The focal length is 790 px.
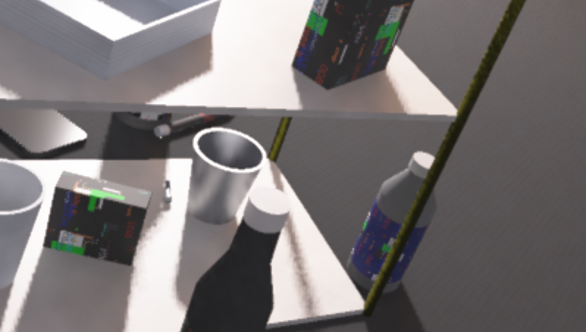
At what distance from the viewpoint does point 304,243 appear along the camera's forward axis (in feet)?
2.95

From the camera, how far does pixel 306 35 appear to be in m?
0.66

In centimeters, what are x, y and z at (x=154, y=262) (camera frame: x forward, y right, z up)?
(80.7, -13.2, -9.4)

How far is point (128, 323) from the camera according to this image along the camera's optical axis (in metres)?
0.73

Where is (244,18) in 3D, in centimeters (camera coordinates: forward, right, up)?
(72.8, -4.2, 13.3)

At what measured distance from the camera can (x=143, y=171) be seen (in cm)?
92.0

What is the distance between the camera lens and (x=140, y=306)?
29.70 inches

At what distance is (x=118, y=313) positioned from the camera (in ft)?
2.43

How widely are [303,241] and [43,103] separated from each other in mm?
423

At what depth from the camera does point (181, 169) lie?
3.095 ft

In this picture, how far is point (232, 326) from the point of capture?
0.58 m
